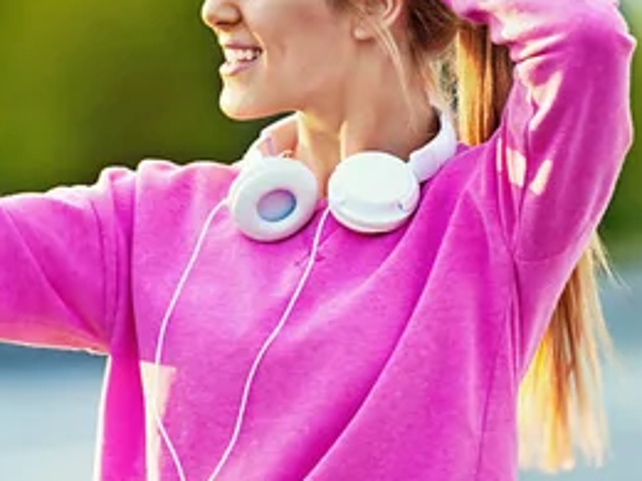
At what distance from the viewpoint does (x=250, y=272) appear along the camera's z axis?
3192 millimetres

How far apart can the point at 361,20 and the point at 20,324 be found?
45cm

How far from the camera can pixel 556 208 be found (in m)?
3.14

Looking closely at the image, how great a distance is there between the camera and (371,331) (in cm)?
313

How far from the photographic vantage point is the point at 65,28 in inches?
1895

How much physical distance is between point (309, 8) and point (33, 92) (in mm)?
44159

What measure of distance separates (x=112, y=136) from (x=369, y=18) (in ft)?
151

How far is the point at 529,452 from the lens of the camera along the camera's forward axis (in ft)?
12.2

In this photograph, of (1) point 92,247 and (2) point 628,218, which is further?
(2) point 628,218

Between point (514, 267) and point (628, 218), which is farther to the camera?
point (628, 218)

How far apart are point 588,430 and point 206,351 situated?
53 cm

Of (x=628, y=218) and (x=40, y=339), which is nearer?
(x=40, y=339)

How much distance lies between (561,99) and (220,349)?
0.40 meters

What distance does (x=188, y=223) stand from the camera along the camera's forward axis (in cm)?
327

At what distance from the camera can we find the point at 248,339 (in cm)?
312

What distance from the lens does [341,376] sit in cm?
311

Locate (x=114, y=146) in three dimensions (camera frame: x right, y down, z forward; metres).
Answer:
(-3.03, -1.38, 49.31)

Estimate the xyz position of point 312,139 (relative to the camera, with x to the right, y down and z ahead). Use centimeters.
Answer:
(-1, -10, 336)

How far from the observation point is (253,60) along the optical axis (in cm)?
327

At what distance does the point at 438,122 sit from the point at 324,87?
15 centimetres

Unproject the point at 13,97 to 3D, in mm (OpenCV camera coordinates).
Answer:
(-4297, -2002, 46958)
